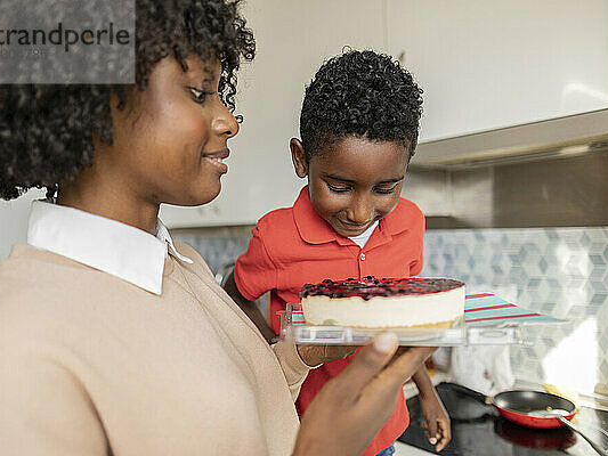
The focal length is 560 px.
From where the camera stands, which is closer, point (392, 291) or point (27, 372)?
point (27, 372)

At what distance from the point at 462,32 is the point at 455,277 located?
0.82m

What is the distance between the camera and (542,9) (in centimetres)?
108

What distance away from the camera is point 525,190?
155 cm

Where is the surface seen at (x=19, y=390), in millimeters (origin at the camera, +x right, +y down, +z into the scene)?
(-216, 123, 425)

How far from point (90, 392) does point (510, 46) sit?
40.4 inches

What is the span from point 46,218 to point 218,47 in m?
0.25

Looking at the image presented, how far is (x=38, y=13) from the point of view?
19.5 inches

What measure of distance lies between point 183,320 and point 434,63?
944 millimetres

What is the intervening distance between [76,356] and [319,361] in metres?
0.42

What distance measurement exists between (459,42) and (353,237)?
0.51 metres

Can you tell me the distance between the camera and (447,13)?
1233 mm

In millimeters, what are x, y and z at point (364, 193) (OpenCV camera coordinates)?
(101, -58, 933)

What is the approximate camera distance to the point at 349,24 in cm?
145

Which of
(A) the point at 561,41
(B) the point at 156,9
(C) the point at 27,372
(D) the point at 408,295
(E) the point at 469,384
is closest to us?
(C) the point at 27,372

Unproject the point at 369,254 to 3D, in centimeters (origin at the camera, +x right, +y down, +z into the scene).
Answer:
(12, 5, 105)

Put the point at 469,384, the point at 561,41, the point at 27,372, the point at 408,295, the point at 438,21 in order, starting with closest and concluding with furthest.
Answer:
the point at 27,372 → the point at 408,295 → the point at 561,41 → the point at 438,21 → the point at 469,384

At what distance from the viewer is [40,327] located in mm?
450

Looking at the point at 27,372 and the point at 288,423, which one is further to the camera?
the point at 288,423

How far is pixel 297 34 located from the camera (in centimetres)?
163

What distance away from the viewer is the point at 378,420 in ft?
1.67

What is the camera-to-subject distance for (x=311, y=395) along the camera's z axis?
105cm

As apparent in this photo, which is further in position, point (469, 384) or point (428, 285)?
point (469, 384)
